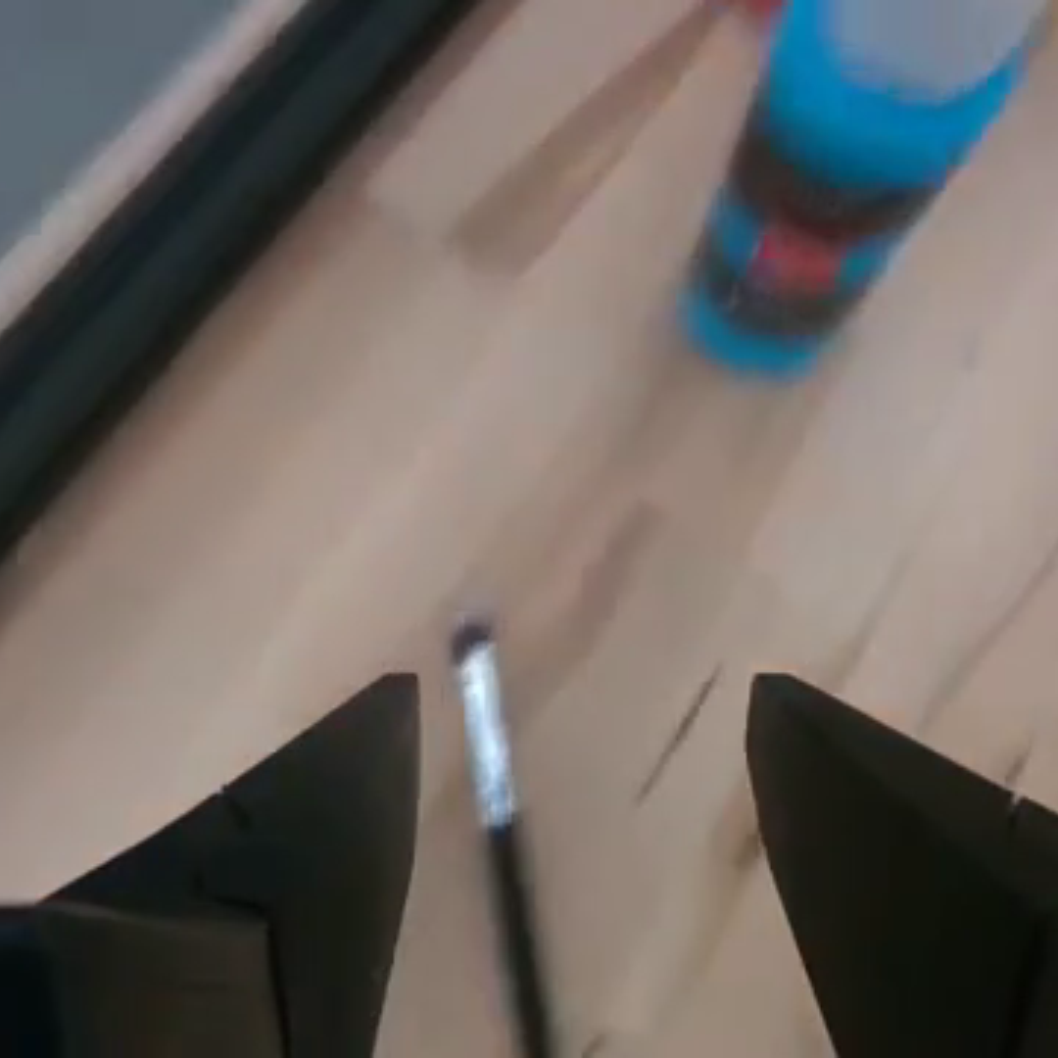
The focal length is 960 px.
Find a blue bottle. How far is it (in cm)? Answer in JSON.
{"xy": [894, 72], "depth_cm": 12.4}
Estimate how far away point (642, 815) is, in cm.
16.8
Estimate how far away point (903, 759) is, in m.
0.08
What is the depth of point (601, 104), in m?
0.21
